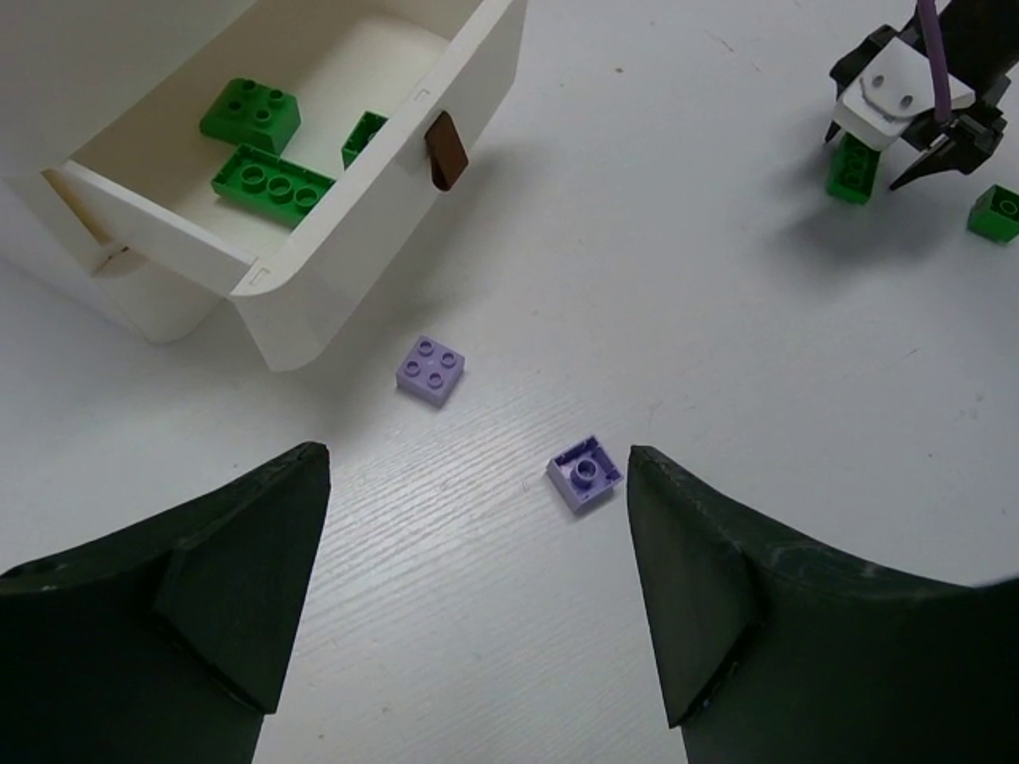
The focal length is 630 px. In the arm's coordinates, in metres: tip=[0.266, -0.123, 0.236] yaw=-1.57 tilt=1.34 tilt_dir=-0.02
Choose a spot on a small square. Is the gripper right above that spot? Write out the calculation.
Small square: pixel (430, 373)
Going straight down, the gripper lands at: (448, 594)
Gap right in the image ≈ -0.017 m
Gap up in the image ≈ 0.124 m
Image right, in the arm's axes = (cos(yaw), sin(yaw)) = (cos(-1.57), sin(-1.57)) = (0.001, -1.000)
Image up, in the arm's axes = (-sin(yaw), cos(yaw)) = (1.000, 0.001)
Move = gap right * image right + gap up * image up = -0.017 * (0.001, -1.000) + 0.124 * (1.000, 0.001) = (0.124, 0.017) m
New position = tip + move = (0.266, -0.123) + (0.124, 0.017) = (0.390, -0.106) m
Length of the move = sqrt(0.124^2 + 0.017^2) = 0.125 m
Lined up (within 0.02 m)? 0.125 >= 0.02, so no
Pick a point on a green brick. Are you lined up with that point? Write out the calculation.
Green brick: pixel (257, 115)
Going straight down, the gripper lands at: (448, 594)
Gap right in the image ≈ -0.118 m
Gap up in the image ≈ 0.230 m
Image right, in the arm's axes = (cos(yaw), sin(yaw)) = (cos(-1.57), sin(-1.57)) = (0.001, -1.000)
Image up, in the arm's axes = (-sin(yaw), cos(yaw)) = (1.000, 0.001)
Move = gap right * image right + gap up * image up = -0.118 * (0.001, -1.000) + 0.230 * (1.000, 0.001) = (0.230, 0.118) m
New position = tip + move = (0.266, -0.123) + (0.230, 0.118) = (0.496, -0.005) m
Length of the move = sqrt(0.230^2 + 0.118^2) = 0.259 m
Lined up (within 0.02 m)? 0.259 >= 0.02, so no
